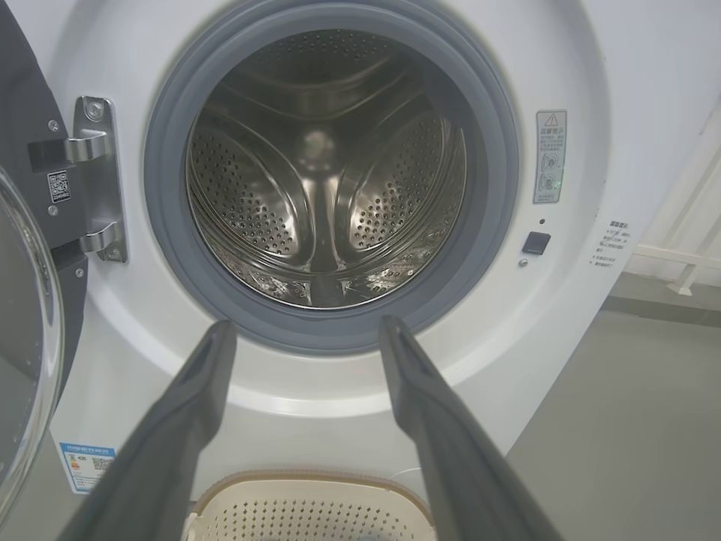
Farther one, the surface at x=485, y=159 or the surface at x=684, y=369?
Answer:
the surface at x=684, y=369
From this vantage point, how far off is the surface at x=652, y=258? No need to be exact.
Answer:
approximately 1590 mm
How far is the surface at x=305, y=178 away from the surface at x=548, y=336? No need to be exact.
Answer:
approximately 460 mm
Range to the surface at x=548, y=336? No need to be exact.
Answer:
approximately 426 mm
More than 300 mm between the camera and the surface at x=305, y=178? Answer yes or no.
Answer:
yes
